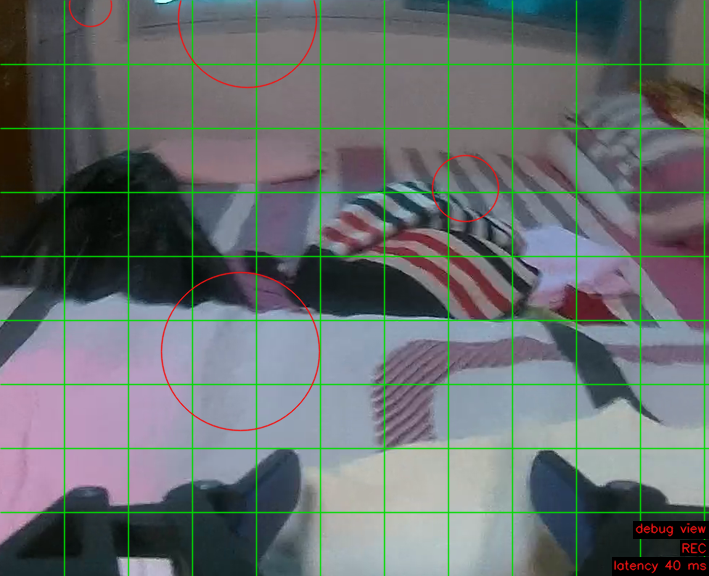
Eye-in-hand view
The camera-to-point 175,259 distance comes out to 62.7 cm.
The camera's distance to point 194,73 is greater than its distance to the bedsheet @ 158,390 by 136.5 cm.
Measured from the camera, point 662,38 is 152.7 cm away.
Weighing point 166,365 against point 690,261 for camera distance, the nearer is point 166,365.
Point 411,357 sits 27.3 cm from the camera.
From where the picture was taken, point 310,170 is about 142.0 cm away.
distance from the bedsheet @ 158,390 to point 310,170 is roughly 123.6 cm
